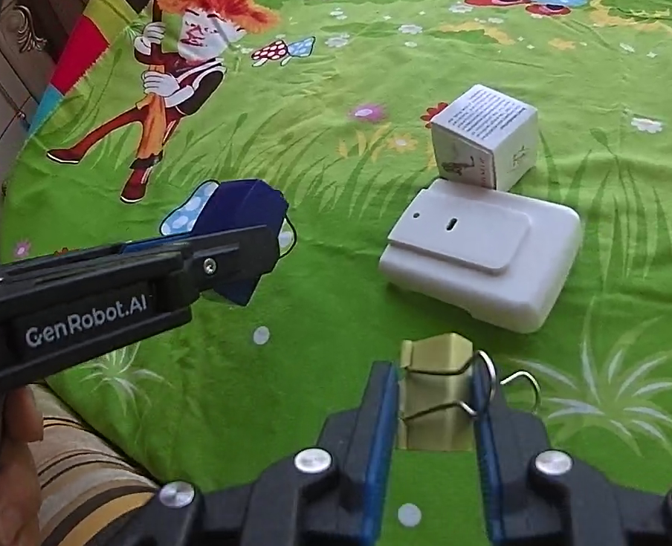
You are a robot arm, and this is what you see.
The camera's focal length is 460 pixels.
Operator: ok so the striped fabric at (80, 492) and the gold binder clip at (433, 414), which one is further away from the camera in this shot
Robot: The striped fabric.
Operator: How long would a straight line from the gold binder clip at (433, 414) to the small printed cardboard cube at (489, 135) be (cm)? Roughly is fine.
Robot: 14 centimetres.
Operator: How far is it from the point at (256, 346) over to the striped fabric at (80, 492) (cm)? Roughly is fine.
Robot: 12 centimetres.
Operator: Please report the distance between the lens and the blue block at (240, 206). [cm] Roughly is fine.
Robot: 18 centimetres.
